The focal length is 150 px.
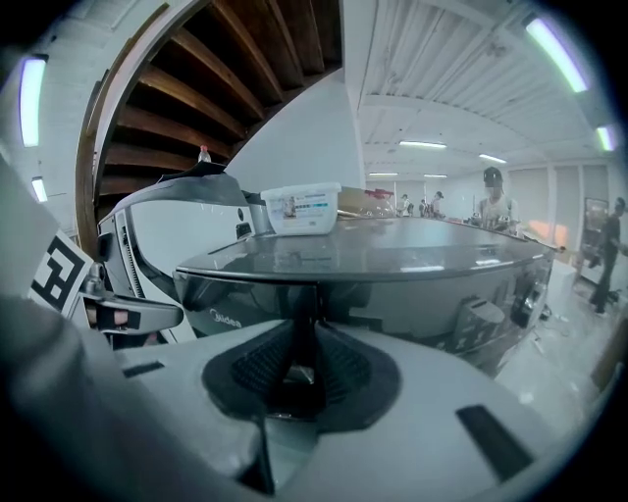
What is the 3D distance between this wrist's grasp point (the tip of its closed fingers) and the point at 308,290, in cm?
2.4

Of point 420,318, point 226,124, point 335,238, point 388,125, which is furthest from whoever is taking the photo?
point 388,125

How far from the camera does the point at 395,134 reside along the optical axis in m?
2.39

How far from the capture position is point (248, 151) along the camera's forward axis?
130.7 centimetres

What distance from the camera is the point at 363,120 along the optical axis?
2028mm

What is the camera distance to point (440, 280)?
0.275 feet

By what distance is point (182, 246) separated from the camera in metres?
0.34

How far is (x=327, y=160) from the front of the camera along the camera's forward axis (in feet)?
4.39

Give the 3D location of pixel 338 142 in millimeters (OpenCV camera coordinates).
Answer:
(311, -1083, 1279)

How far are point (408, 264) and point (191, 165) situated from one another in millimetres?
1697

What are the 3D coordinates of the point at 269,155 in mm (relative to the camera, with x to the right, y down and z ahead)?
(-380, -962, 1325)

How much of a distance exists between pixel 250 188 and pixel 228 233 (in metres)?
1.19

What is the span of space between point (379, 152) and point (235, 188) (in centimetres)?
397.8

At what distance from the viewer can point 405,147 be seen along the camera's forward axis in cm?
271.8

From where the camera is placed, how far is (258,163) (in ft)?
4.43

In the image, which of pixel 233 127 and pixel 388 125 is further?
pixel 388 125

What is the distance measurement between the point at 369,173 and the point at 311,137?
3.77 metres

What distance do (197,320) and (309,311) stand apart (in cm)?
14.1

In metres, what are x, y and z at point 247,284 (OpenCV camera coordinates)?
(-0.050, 0.029, 0.120)

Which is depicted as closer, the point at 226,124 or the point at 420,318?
the point at 420,318

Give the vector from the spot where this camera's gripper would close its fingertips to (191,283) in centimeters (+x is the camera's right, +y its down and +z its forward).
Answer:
(-12.1, -1.6, 3.2)

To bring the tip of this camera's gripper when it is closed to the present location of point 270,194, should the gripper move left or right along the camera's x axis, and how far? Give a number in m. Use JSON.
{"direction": "left", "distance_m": 0.068}

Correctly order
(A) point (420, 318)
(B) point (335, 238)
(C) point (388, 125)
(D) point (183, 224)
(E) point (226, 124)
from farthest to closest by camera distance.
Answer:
(C) point (388, 125)
(E) point (226, 124)
(D) point (183, 224)
(B) point (335, 238)
(A) point (420, 318)

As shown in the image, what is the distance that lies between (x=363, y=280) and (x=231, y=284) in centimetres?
11.2

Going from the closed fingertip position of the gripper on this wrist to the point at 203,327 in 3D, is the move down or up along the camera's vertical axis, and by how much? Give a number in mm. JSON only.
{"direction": "down", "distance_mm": 39}

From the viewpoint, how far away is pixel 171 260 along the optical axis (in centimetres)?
33.0

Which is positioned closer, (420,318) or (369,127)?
(420,318)
